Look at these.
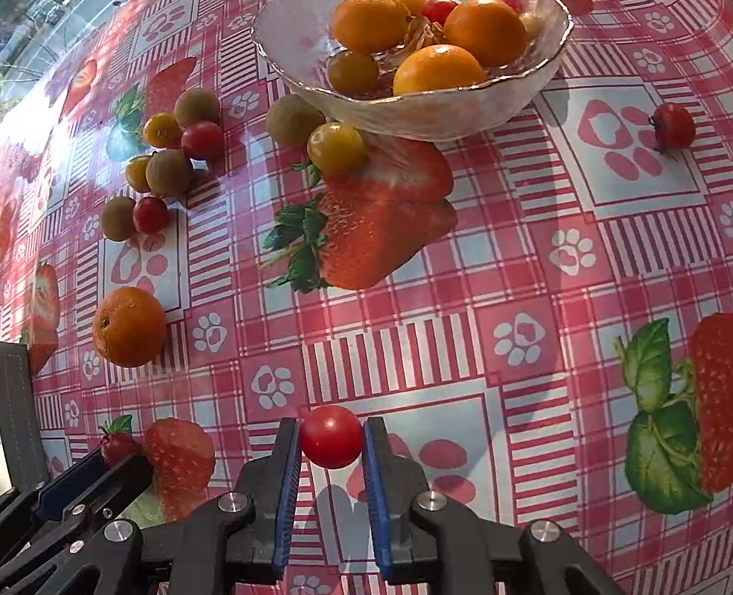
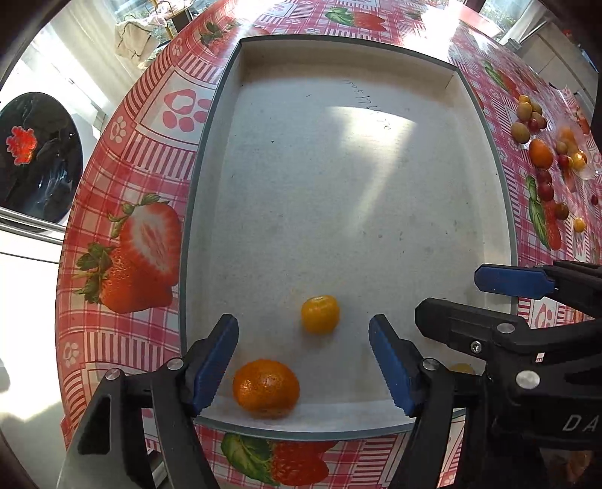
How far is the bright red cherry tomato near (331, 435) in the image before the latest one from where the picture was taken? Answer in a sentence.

The bright red cherry tomato near (331, 435) in the image before the latest one lies at roughly 0.106 m from the camera.

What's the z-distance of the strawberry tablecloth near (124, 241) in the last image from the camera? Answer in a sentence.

In camera coordinates, the strawberry tablecloth near (124, 241) in the last image has a depth of 0.127 m.

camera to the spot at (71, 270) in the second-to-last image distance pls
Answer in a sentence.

The distance between the lens and the spot at (71, 270) in the second-to-last image is 0.202 m.

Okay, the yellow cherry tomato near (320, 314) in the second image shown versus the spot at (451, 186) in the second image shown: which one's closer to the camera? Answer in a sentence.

Of the yellow cherry tomato near (320, 314) in the second image shown and the spot at (451, 186) in the second image shown, the shallower in depth is the yellow cherry tomato near (320, 314) in the second image shown.

